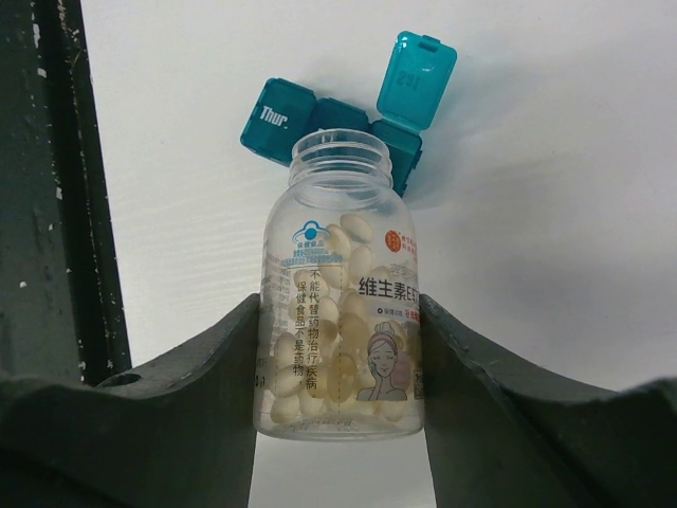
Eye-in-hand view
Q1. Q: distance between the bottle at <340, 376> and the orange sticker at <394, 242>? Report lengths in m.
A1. around 0.041 meters

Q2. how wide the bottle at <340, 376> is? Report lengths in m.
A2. around 0.047 meters

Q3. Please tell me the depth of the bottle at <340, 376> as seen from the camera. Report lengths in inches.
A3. around 4.1 inches

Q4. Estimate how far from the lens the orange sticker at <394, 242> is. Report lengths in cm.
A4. around 12.2 centimeters

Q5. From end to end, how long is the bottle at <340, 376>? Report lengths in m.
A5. around 0.093 meters

